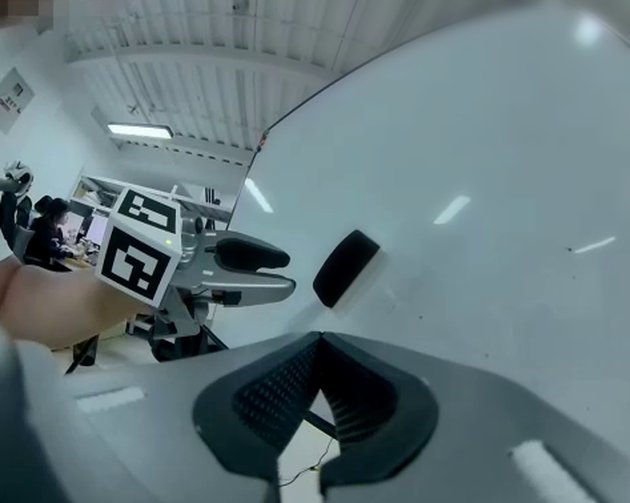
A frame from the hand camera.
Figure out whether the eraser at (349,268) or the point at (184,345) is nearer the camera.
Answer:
the eraser at (349,268)
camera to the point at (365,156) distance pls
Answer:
36 cm
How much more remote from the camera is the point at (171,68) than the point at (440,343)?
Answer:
123 cm
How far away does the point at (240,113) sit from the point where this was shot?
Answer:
211 cm
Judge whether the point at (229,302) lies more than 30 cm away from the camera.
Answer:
no
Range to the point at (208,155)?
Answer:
283 cm
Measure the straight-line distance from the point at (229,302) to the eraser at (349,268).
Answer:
16 cm
